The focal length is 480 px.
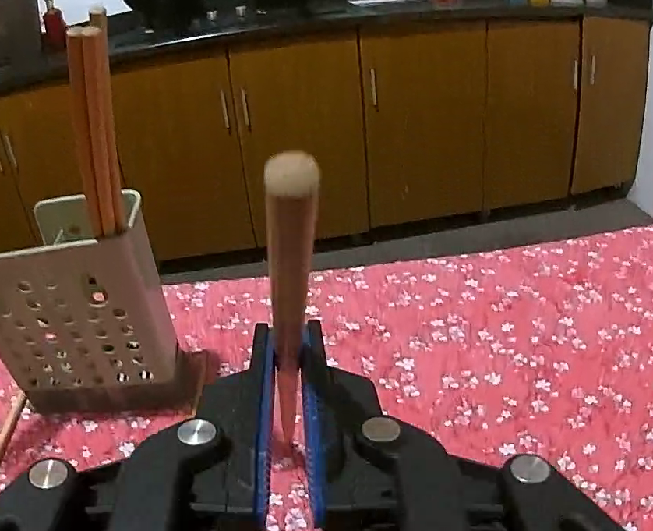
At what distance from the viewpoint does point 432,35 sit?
4.241 feet

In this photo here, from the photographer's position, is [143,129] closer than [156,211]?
Yes

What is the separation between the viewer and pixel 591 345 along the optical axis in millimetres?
342

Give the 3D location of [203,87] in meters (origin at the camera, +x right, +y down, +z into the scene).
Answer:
(-0.347, -0.504, 1.274)

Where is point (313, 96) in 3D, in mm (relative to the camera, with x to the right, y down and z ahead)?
(-34, -491, 1342)

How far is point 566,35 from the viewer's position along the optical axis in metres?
1.337

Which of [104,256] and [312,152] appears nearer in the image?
[104,256]

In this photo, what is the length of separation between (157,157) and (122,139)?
0.394 feet

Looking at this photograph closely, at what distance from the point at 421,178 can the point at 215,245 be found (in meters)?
0.713

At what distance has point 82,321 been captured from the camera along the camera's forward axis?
27.1 cm

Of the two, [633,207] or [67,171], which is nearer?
[67,171]

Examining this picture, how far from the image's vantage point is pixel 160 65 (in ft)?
3.991

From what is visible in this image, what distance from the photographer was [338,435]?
3.14 inches

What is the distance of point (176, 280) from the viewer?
5.122 feet

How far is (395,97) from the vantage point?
4.528ft

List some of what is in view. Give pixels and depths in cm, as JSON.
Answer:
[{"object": "perforated utensil holder", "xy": [72, 319], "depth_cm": 27.2}, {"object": "red floral tablecloth", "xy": [561, 373], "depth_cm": 32.3}]

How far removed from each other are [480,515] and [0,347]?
12.80 inches

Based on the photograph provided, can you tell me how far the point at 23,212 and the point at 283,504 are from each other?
1.513 meters
